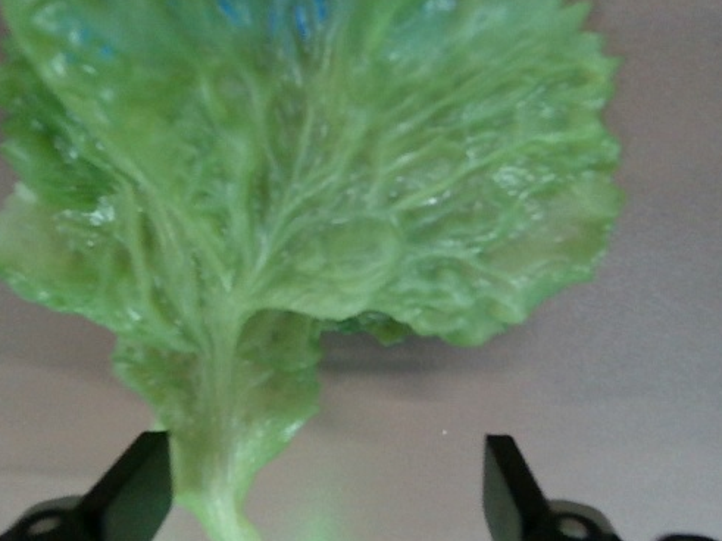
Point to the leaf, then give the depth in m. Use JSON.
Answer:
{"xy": [294, 183], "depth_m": 0.096}

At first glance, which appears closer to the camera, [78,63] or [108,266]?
[78,63]

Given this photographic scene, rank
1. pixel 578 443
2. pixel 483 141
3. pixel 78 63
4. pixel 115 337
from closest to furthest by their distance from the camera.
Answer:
pixel 78 63 < pixel 483 141 < pixel 115 337 < pixel 578 443

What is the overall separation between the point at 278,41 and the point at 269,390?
8.3 centimetres

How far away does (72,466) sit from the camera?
0.774ft

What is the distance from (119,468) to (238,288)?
0.06m

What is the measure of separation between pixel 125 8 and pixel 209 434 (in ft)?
0.31

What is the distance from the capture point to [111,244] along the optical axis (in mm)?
116

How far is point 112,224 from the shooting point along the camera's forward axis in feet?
0.38

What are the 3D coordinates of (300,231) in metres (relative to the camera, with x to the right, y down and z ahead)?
(-0.011, -0.007, 0.102)

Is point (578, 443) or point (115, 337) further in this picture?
point (578, 443)

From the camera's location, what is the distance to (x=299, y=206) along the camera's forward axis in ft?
0.32

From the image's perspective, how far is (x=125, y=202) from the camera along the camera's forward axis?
0.355 ft

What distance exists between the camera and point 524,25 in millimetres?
84

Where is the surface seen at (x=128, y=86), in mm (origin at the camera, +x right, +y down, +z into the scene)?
(-33, -26, 79)

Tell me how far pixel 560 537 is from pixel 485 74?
83 millimetres

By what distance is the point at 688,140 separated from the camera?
10.5 cm

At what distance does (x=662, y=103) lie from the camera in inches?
3.94
